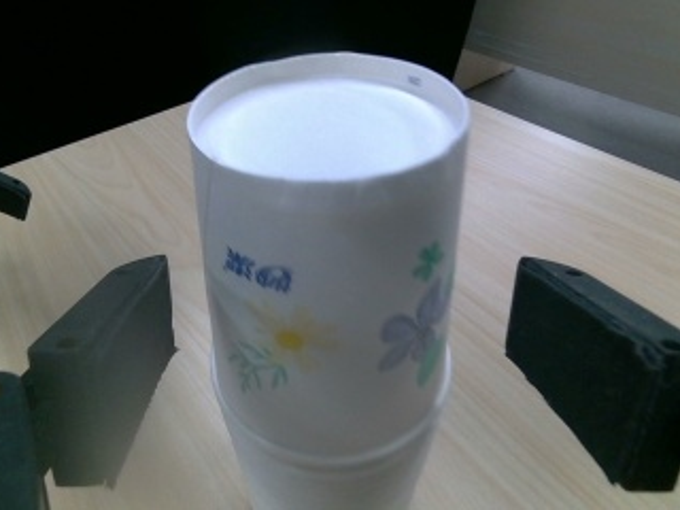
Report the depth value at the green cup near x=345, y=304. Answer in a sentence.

The camera can't see the green cup from here.

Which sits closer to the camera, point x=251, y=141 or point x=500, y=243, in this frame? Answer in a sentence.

Point x=251, y=141 is closer to the camera.

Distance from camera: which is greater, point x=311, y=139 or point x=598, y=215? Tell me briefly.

Point x=598, y=215.

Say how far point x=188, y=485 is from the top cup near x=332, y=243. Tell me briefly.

About 18.2 cm, straight-line.

